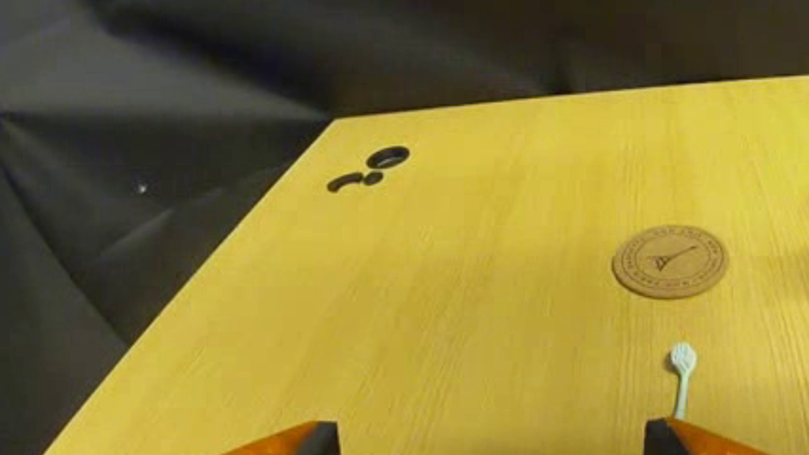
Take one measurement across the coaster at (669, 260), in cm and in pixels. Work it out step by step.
Actual size: about 9.1 cm
Edges: (612, 261), (726, 261)
Size in the image = 726 - 612 = 114 px
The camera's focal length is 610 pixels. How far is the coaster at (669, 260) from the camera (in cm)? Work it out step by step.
Distance = focal length * actual size / size in the image = 610 * 9.1 / 114 = 48.7 cm
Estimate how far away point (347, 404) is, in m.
0.381
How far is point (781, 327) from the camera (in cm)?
36.7
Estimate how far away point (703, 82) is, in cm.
71.5
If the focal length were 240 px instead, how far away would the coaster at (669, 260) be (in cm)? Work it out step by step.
Distance = focal length * actual size / size in the image = 240 * 9.1 / 114 = 19.2 cm
